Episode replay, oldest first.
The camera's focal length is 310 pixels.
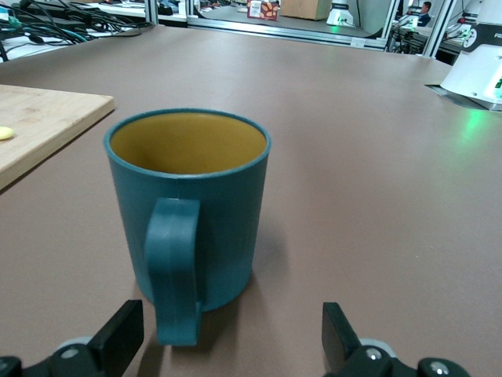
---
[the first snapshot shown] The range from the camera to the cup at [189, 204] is 0.12 m.
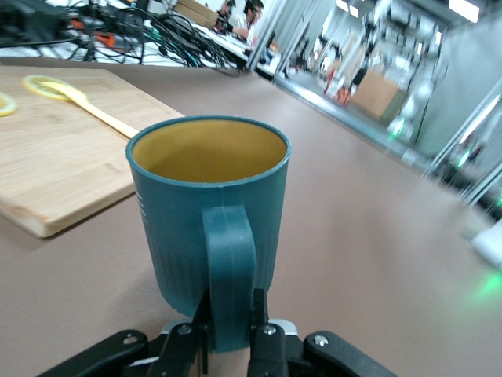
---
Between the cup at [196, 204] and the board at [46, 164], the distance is 0.22 m.
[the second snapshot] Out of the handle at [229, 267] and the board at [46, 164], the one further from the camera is the board.
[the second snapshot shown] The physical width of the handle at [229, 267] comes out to 0.02 m.
